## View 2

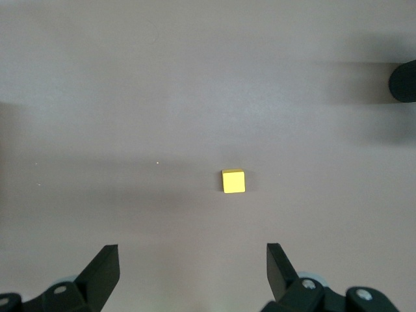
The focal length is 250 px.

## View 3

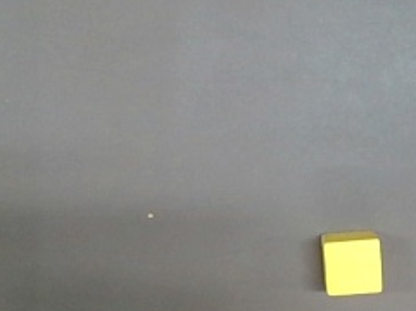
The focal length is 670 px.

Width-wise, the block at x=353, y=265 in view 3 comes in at 6 cm.
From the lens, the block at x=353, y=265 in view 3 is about 60 cm away.
